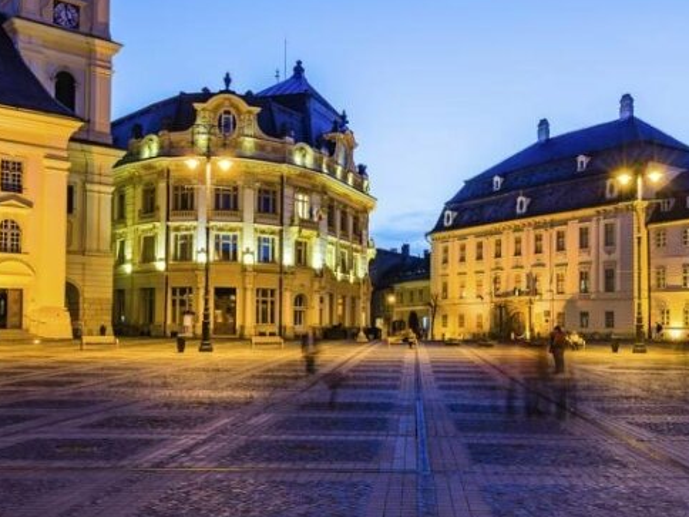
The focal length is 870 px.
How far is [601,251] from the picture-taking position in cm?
6817

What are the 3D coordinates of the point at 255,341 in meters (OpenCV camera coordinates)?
(-4.57, 4.26, 45.25)

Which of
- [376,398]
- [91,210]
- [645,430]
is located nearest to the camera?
[645,430]

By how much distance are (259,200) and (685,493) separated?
5792 cm

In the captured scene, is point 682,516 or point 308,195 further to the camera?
point 308,195

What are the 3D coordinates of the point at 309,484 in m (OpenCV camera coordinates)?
(-0.36, 2.36, 9.10)

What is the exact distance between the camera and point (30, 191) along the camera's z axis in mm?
49298

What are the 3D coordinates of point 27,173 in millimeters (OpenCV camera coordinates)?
(-17470, -4728, 49274)

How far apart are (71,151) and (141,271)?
13.7 metres

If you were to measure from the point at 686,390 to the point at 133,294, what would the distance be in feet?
171

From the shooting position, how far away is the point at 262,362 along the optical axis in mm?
31630

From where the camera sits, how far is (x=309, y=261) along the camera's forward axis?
224ft

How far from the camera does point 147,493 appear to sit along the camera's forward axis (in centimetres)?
874

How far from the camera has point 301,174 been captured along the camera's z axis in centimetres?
6703

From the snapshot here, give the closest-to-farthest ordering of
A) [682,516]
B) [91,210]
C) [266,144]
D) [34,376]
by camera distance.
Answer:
1. [682,516]
2. [34,376]
3. [91,210]
4. [266,144]

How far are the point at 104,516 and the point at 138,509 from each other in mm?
357

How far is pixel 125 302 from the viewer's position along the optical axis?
6756 cm

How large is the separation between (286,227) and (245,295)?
20.3ft

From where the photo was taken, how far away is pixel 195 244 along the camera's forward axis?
63557 millimetres

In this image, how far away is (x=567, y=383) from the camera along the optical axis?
19990 millimetres

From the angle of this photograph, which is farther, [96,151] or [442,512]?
[96,151]

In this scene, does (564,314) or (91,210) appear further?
(564,314)

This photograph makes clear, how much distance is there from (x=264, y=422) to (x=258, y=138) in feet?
173
